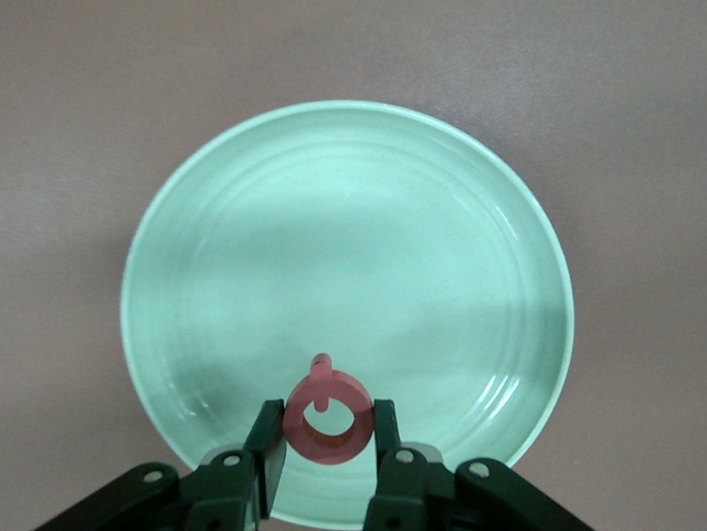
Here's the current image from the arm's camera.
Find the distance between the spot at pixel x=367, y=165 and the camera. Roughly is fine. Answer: The distance from the camera to the spot at pixel x=367, y=165 is 190 millimetres.
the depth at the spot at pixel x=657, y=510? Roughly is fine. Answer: From the lens, the spot at pixel x=657, y=510 is about 227 millimetres away.
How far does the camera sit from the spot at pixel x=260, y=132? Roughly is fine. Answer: Judging by eye, the spot at pixel x=260, y=132 is 174 millimetres from the camera.
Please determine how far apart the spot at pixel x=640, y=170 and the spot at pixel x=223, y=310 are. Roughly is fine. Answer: Going straight from the spot at pixel x=640, y=170 to the spot at pixel x=223, y=310 covers 204 millimetres.
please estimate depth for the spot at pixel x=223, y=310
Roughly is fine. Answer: From the lens, the spot at pixel x=223, y=310 is about 209 millimetres away.
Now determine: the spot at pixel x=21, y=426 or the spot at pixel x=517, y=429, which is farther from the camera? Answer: Depth comparison of the spot at pixel x=21, y=426 and the spot at pixel x=517, y=429: the farther is the spot at pixel x=21, y=426.
